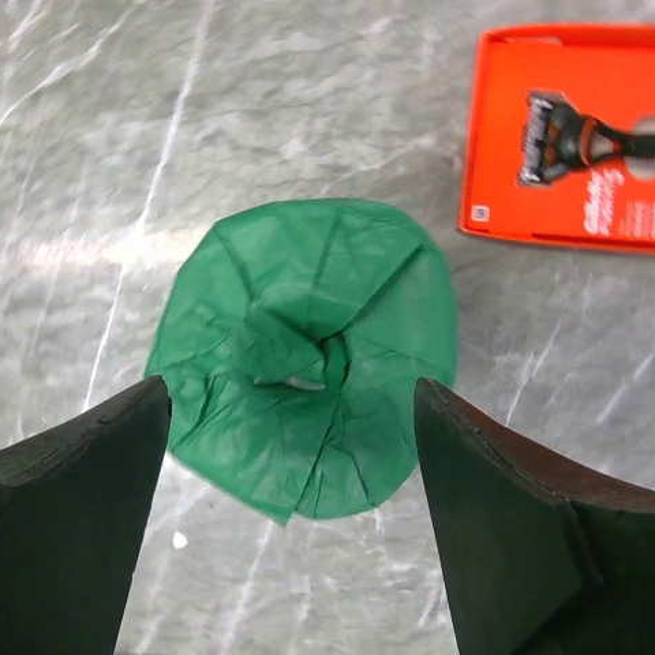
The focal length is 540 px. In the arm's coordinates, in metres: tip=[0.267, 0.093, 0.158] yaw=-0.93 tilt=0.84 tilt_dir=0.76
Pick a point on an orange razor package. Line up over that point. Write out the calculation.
Orange razor package: pixel (577, 108)
Where the gripper would land: (304, 376)
Offset right in the image ≈ 0.120 m
Offset up in the image ≈ 0.120 m
Image right, in the arm's axes = (cos(yaw), sin(yaw)) = (cos(-0.93), sin(-0.93)) = (0.598, -0.802)
Image up, in the arm's axes = (-sin(yaw), cos(yaw)) = (0.802, 0.598)
Move = offset right · image right + offset up · image up = 0.120 · (0.598, -0.802) + 0.120 · (0.802, 0.598) = (0.168, -0.024) m
New position = tip + move = (0.267, 0.093) + (0.168, -0.024) = (0.435, 0.069) m
Length of the move = √(0.168² + (-0.024)²) = 0.170 m
Lined up before the move (within 0.02 m)? 0.170 ≥ 0.02, so no
